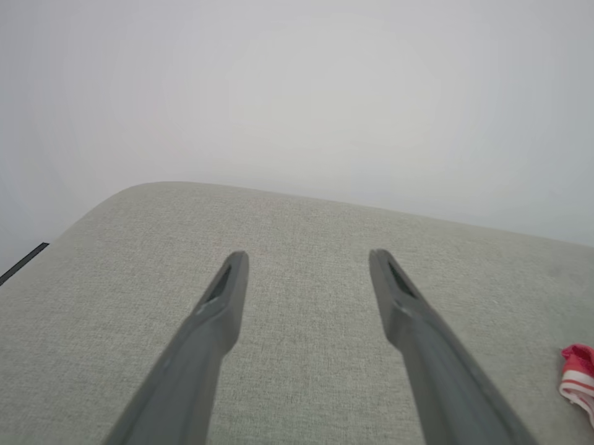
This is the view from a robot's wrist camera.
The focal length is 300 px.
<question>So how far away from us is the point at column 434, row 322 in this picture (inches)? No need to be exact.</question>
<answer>3 in</answer>
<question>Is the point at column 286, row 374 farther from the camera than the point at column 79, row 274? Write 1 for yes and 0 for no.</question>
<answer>0</answer>
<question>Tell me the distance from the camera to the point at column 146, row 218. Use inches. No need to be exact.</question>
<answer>15 in</answer>
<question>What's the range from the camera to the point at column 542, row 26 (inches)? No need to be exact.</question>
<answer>17 in</answer>
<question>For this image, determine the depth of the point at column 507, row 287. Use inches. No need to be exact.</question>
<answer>12 in</answer>
